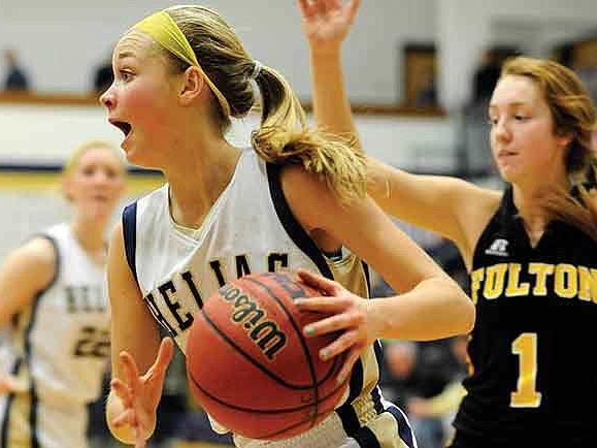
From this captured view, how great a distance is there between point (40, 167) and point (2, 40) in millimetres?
3730

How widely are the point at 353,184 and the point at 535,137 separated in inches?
102

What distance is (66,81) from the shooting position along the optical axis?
25.2 metres

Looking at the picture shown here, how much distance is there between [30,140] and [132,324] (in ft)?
55.8

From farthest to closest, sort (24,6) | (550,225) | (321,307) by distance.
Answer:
(24,6) → (550,225) → (321,307)

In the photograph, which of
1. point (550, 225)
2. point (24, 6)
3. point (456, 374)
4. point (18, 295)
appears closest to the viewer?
point (550, 225)

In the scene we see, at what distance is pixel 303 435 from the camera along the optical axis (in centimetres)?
522

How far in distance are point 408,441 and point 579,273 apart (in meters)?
1.91

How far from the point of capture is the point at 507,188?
8.02m

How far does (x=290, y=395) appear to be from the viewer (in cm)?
457

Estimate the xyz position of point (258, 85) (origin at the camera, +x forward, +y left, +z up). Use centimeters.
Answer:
(547, 10, 36)

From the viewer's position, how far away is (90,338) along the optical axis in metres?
10.6

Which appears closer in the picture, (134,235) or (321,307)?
(321,307)

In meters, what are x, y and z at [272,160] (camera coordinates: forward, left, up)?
(5.16, 0.06, 0.15)

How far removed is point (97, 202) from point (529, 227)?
152 inches

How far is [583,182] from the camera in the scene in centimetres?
758

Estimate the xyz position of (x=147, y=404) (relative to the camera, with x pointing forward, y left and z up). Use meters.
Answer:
(5.20, 0.37, -0.44)

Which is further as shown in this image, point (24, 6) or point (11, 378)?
point (24, 6)

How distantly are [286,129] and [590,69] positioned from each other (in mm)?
19758

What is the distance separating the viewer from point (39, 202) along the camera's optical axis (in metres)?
21.1

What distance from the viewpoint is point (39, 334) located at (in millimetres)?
10413

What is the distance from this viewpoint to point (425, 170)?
2492 cm

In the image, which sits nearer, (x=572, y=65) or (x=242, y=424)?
(x=242, y=424)
